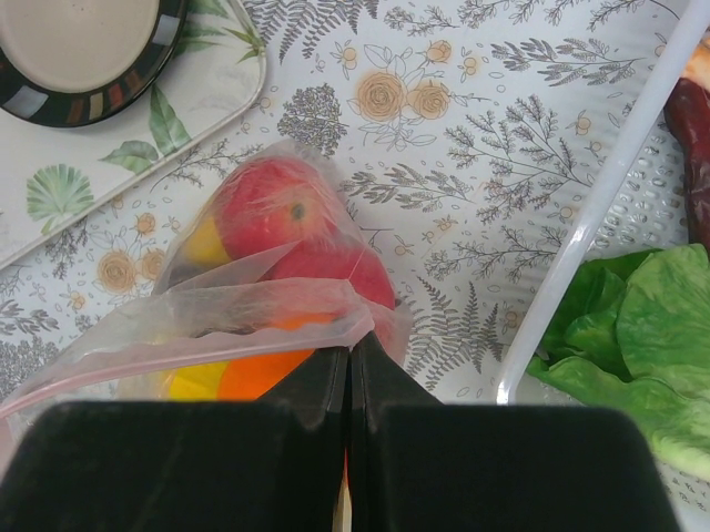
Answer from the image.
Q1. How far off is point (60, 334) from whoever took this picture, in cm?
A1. About 42.2 cm.

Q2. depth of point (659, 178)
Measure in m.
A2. The camera is 0.327 m from point (659, 178).

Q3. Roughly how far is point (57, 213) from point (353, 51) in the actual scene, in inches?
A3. Straight line: 12.1 in.

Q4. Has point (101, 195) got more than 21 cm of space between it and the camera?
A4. yes

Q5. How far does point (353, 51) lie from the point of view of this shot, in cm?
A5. 35.6 cm from the camera.

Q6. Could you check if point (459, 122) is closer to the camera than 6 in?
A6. no

